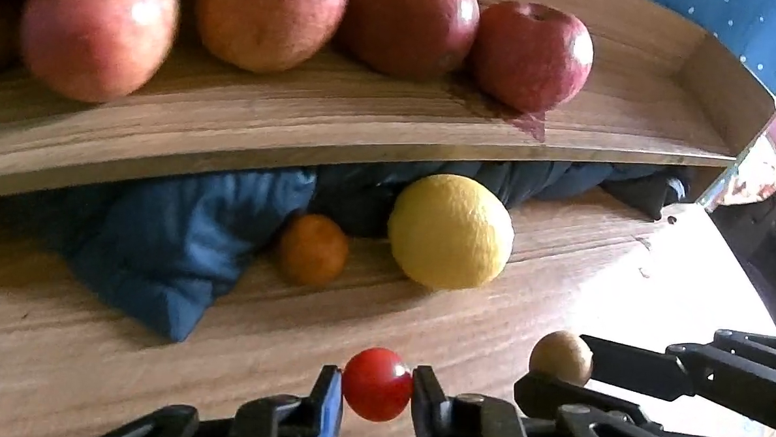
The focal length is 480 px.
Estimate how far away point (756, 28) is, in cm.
32.6
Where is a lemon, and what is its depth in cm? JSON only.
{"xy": [450, 230], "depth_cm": 21.6}
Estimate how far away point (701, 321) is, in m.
0.305
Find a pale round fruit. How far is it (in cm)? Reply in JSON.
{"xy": [562, 355], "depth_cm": 17.5}
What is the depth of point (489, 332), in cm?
24.3
